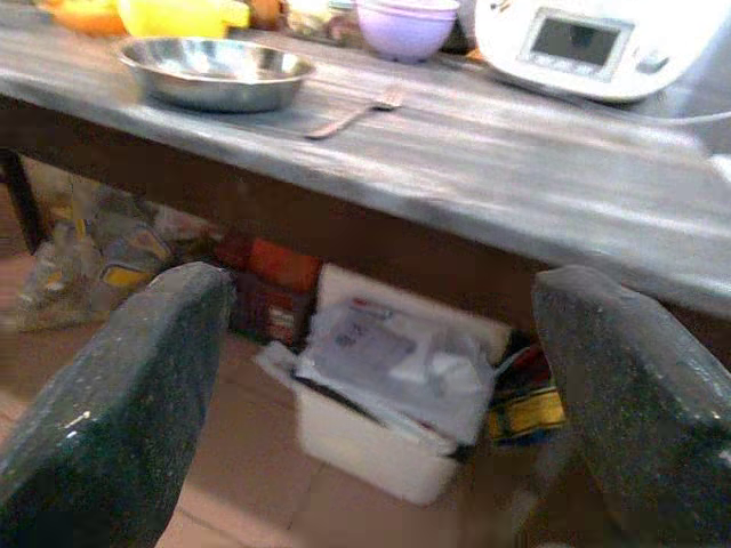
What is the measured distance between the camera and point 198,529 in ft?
2.510

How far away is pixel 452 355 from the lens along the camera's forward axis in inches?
30.33

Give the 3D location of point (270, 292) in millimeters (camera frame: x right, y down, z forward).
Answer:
(-220, 60, 1041)

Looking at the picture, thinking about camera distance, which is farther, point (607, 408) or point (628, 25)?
point (628, 25)

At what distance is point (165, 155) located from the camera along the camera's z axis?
0.379 metres

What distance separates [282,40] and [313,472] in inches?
29.42

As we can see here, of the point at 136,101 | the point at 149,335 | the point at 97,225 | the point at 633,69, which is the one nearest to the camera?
the point at 149,335

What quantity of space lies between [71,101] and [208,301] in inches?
14.13

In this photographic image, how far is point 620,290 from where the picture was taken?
0.080m

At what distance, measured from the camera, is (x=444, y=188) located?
30.0cm

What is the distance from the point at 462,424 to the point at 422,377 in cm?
9.5

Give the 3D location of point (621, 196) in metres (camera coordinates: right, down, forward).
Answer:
(0.186, -0.051, 0.336)

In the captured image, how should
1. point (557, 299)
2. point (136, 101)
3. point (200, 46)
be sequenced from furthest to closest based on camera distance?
point (200, 46)
point (136, 101)
point (557, 299)

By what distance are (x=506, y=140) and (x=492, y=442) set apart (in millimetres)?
698

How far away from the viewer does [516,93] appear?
0.584 metres

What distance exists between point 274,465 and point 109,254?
0.553 m

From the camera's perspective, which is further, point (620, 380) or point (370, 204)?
point (370, 204)

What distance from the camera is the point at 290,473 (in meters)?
0.865

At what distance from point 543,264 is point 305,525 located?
71.7 cm

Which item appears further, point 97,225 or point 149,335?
point 97,225

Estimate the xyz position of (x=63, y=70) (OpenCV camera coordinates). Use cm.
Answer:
(-26.4, -17.0, 39.8)

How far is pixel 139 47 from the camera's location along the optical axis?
0.389 meters

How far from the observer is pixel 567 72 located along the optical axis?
57.1 cm
